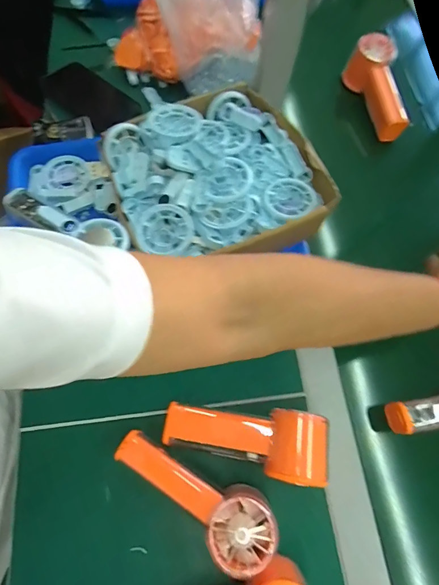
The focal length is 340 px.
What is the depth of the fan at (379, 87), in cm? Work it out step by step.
Endpoints: (364, 34), (384, 143)
Actual span ≈ 16.4 cm
Span in the image = √((384 - 364)² + (143 - 34)²) = 111 px
Depth = focal length × actual span / span in the image = 340 × 16.4 / 111 = 50.2 cm
